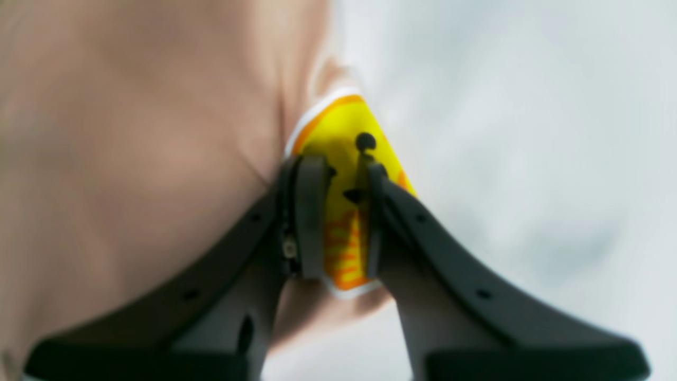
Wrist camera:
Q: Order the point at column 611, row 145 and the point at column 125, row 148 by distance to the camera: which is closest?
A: the point at column 125, row 148
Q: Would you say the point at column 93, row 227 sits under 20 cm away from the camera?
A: yes
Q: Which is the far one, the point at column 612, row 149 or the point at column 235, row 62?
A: the point at column 612, row 149
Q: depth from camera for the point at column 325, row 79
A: 13.5 cm
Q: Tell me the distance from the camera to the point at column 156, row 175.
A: 13.3 cm
